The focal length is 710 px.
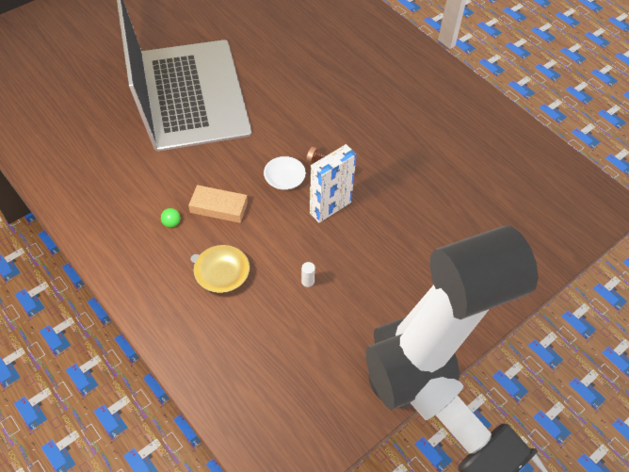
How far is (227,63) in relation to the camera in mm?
1907

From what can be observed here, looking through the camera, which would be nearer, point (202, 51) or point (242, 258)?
point (242, 258)

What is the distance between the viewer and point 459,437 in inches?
39.28

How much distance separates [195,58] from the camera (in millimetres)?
1913

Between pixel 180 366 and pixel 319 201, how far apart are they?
462 millimetres

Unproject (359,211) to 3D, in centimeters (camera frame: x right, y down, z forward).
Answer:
(10.5, -5.7, 166.1)

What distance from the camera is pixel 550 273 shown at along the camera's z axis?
5.181 feet

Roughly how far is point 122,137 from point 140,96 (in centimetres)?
16.0

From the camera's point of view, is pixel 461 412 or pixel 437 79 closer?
pixel 461 412

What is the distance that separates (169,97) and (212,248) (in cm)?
48.9

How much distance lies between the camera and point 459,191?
5.582 feet

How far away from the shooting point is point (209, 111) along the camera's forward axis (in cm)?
180.7

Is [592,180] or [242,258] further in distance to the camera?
[592,180]

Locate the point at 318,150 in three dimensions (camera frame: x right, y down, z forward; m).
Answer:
(0.011, -0.212, 1.762)

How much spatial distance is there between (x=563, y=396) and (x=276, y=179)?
1237 mm

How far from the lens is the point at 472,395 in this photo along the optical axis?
2.26 metres

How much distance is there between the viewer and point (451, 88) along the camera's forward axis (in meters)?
1.90
